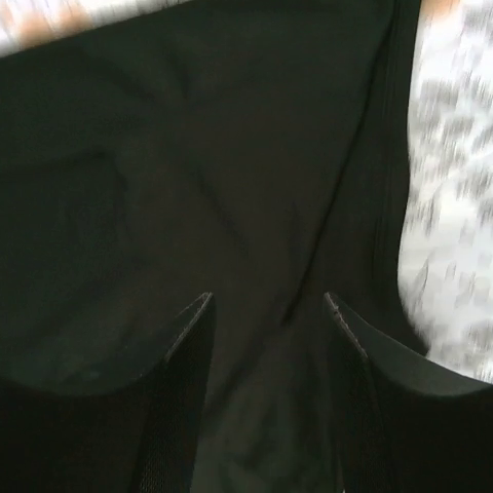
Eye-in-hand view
The left/right displacement of the black cloth at pixel <142, 163> relative to the tool tip is 9.1 centimeters left.
In the pointing direction, the distance still to close between the jaws and the black cloth at pixel <142, 163> is 15.0 centimeters.
